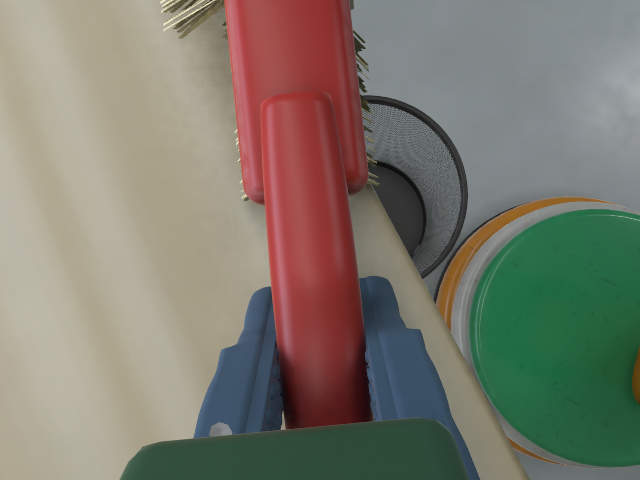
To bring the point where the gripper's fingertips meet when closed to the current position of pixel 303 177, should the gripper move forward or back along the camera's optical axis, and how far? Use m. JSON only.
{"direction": "back", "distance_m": 0.040}

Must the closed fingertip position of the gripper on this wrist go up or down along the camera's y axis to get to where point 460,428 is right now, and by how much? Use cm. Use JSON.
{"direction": "down", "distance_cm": 4.8}

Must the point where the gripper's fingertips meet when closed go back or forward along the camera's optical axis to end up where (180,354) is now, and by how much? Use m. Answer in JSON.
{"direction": "forward", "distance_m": 0.030}

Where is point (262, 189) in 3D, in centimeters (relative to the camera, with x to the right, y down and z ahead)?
(-1.6, -1.4, 13.7)

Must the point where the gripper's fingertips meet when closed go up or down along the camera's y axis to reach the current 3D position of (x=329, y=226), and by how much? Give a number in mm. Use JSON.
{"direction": "up", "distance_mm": 25}

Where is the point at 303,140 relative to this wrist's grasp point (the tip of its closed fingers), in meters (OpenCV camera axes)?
(-0.005, -0.047, -0.038)

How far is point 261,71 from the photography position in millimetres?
137

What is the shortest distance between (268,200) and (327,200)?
0.051 feet

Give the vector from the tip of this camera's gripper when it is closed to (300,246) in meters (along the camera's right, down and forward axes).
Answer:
(-0.006, -0.020, -0.041)

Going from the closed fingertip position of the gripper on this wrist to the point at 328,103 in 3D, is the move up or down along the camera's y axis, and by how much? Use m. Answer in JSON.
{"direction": "up", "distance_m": 0.057}

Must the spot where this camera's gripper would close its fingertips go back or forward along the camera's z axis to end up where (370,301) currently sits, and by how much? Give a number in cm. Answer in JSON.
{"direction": "back", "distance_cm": 2.1}

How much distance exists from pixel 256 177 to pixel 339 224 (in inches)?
1.07

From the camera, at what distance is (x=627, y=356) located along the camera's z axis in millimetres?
676

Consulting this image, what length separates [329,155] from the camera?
0.424ft

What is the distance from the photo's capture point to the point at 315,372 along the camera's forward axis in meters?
0.123

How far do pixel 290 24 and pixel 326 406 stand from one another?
0.100 metres

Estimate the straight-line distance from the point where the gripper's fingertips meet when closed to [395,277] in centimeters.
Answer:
3.8

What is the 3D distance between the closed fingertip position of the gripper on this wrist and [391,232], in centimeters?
4.5

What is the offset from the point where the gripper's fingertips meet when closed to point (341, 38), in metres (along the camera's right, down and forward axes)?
(0.005, -0.077, -0.030)

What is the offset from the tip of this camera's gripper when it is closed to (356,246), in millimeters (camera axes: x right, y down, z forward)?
(13, -19, 27)
